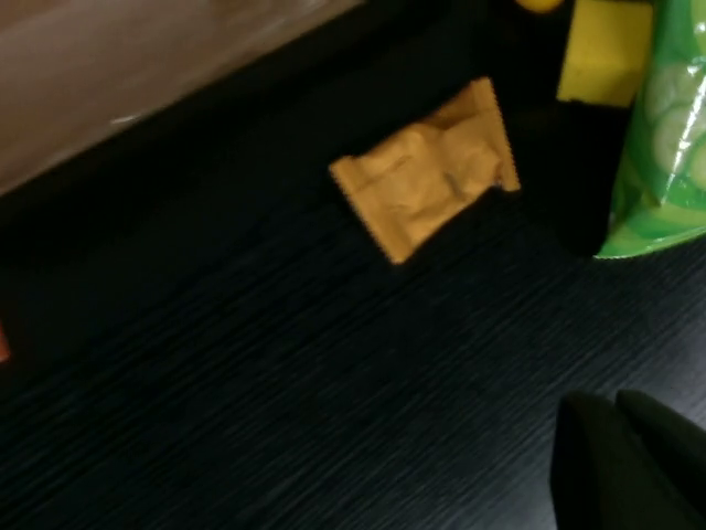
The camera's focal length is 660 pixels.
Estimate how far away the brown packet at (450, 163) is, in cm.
33.8
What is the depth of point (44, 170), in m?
0.283
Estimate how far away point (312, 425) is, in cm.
29.5
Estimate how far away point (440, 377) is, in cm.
30.9
